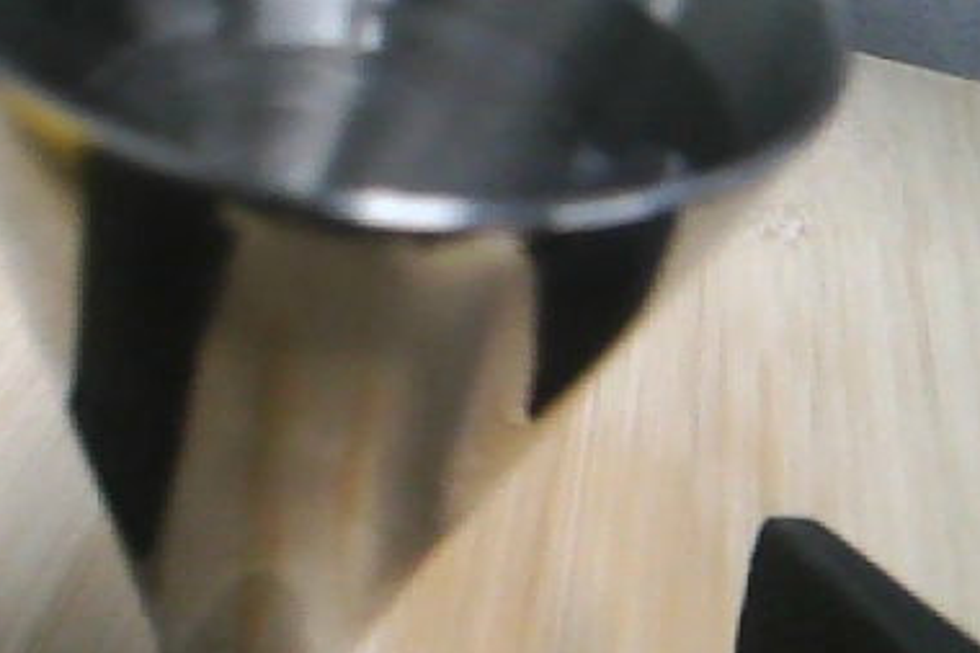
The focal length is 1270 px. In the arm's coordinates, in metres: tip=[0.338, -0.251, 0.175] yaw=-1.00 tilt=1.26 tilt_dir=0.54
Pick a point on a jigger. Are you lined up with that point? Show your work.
Jigger: at (362, 73)
Spot straight below the gripper: (368, 596)
Offset right in the picture ≈ -0.008 m
Offset up in the picture ≈ 0.001 m
Picture right, in the arm's axes = (cos(yaw), sin(yaw)) = (cos(-1.00), sin(-1.00)) = (0.540, -0.841)
Picture up, in the arm's axes = (-sin(yaw), cos(yaw)) = (0.841, 0.540)
Move = offset right × picture right + offset up × picture up = -0.008 × (0.540, -0.841) + 0.001 × (0.841, 0.540) = (-0.003, 0.007) m
Target = tip + move = (0.338, -0.251) + (-0.003, 0.007) = (0.335, -0.244) m
Length of the move = √((-0.003)² + 0.007²) = 0.008 m
Lined up (within 0.02 m)? 0.008 < 0.02, so yes
